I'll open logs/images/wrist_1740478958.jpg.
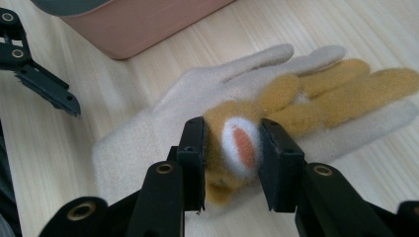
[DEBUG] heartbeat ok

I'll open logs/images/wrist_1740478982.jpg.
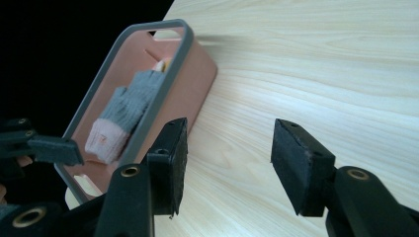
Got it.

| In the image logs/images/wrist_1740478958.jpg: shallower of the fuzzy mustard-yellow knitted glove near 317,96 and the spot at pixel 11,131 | The fuzzy mustard-yellow knitted glove near 317,96. |
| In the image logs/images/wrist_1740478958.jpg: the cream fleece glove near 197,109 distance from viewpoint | 0.128 m. |
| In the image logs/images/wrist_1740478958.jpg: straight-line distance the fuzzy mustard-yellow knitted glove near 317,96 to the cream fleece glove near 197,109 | 0.066 m. |
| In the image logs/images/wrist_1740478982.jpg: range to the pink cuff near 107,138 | 0.301 m. |
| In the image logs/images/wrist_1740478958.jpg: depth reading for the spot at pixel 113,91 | 0.213 m. |
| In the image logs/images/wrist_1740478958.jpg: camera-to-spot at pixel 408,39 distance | 0.196 m. |
